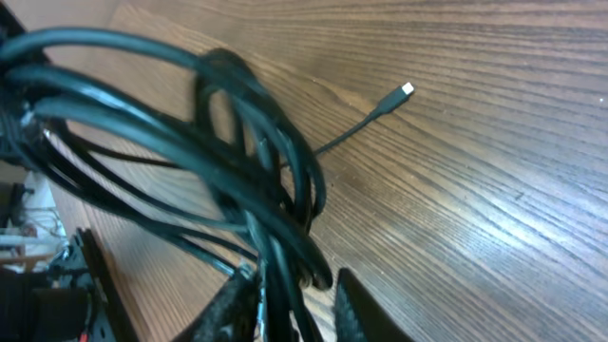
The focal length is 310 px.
sensor-to-surface at (101, 277) distance	42.0 centimeters
depth margin the surface at (177, 301) over the surface at (373, 325)	28.8 centimeters
the surface at (98, 251) depth (from camera)	46.8 centimeters
